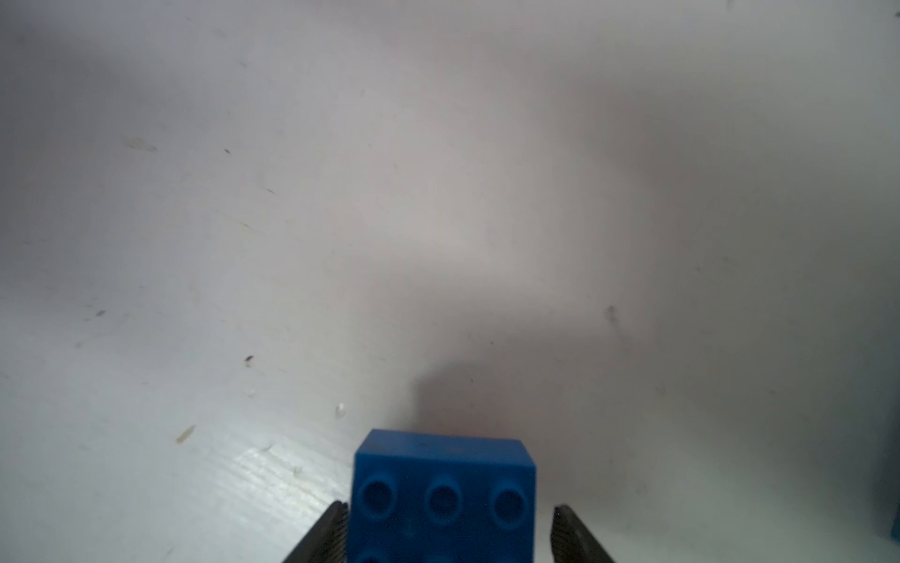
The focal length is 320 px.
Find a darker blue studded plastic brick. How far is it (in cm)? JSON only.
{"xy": [442, 505], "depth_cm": 7.8}
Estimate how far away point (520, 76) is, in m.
0.108
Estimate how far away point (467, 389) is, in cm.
11.3
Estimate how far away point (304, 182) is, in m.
0.107
